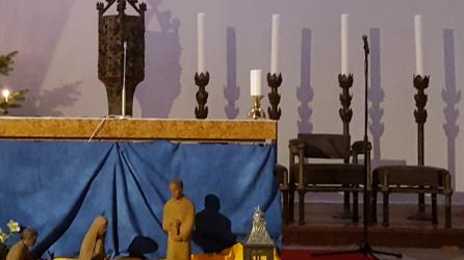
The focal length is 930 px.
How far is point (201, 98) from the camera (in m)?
7.816
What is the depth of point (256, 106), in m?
5.594
